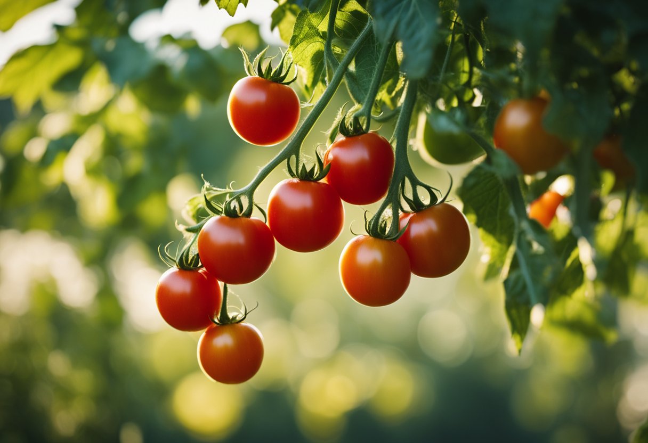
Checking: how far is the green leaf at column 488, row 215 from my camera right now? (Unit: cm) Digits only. 41.6
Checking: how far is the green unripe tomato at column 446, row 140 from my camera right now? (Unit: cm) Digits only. 42.5
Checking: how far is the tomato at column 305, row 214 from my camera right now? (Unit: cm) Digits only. 37.3
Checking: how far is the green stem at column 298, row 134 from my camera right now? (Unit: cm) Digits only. 37.2
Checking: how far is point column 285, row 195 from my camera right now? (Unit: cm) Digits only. 37.9
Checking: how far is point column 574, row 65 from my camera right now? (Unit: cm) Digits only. 31.9
